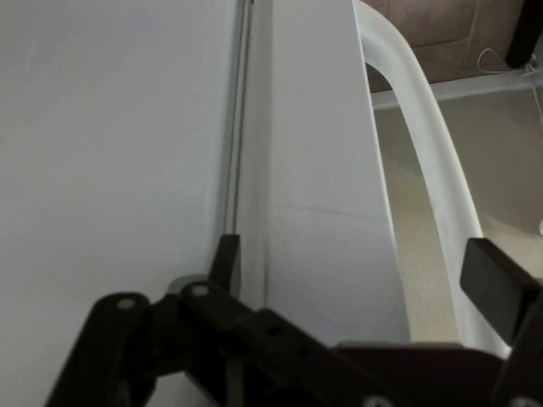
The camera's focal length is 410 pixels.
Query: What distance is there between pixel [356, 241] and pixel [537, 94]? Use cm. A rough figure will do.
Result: 168 cm
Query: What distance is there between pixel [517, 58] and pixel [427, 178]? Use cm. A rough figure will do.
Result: 160 cm
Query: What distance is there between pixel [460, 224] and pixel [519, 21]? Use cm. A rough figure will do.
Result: 155 cm
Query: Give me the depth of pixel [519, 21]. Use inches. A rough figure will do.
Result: 55 in
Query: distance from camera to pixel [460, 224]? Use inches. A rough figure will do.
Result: 8 in
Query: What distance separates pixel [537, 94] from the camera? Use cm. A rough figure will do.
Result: 150 cm
